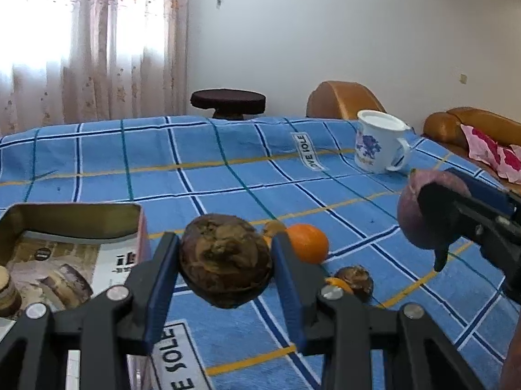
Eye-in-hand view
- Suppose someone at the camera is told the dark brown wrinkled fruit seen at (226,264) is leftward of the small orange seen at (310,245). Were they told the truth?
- Yes
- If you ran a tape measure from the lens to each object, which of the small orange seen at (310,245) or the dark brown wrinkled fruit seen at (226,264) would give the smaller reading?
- The dark brown wrinkled fruit
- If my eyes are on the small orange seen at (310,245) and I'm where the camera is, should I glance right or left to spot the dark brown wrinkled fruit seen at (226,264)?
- Left
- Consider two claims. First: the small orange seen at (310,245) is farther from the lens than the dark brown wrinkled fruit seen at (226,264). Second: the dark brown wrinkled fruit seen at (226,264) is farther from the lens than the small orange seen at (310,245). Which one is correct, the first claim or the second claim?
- The first claim
